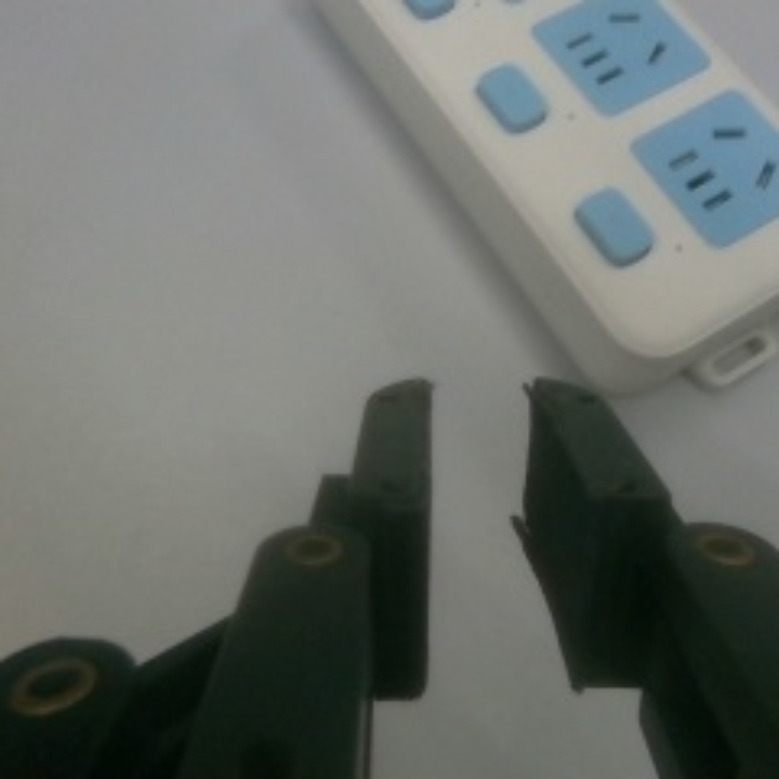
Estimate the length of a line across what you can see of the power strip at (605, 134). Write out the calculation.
True size ≈ 7.4 cm
Edge pixels: (481, 225), (720, 52)
Size in the image = √((720 − 481)² + (225 − 52)²) = 295 px
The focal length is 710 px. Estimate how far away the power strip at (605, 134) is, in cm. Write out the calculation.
Depth = focal length × true size / size in the image = 710 × 7.4 / 295 = 17.8 cm
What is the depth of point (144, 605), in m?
0.163
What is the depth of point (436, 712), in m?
0.156
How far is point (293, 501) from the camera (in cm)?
17.0
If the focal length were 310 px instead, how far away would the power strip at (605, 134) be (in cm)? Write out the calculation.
Depth = focal length × true size / size in the image = 310 × 7.4 / 295 = 7.8 cm
